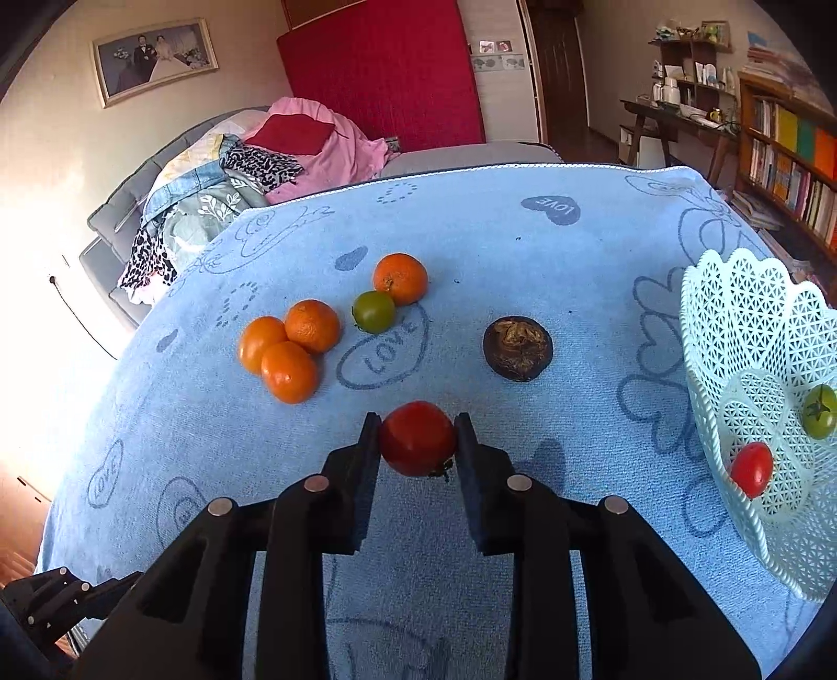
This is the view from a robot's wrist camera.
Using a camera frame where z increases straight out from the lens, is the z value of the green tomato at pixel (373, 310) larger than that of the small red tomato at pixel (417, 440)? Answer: Yes.
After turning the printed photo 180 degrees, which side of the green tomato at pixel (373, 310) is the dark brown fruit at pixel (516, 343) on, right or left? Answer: Left.
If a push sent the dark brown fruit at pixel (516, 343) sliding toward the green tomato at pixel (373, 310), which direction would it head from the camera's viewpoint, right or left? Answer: Left.
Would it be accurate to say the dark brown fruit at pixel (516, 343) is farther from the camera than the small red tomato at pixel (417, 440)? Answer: Yes.
